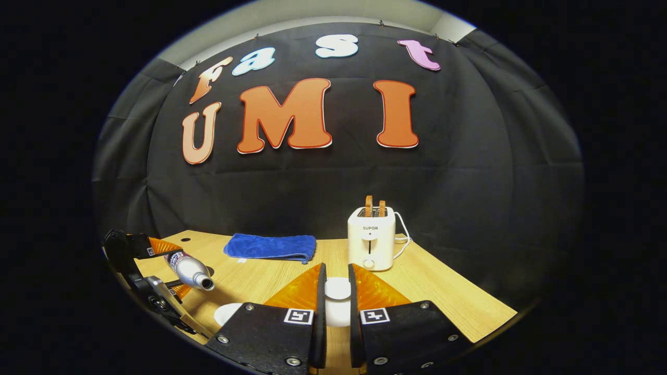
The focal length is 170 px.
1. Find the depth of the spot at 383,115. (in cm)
Around 50.3 centimeters
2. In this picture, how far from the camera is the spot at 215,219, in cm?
Around 60.0 centimeters
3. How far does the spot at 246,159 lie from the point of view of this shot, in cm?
Around 55.2 centimeters
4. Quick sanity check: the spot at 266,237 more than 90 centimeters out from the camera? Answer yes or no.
No
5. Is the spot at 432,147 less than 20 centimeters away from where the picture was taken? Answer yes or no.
No
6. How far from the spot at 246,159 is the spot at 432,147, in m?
Around 0.687 meters
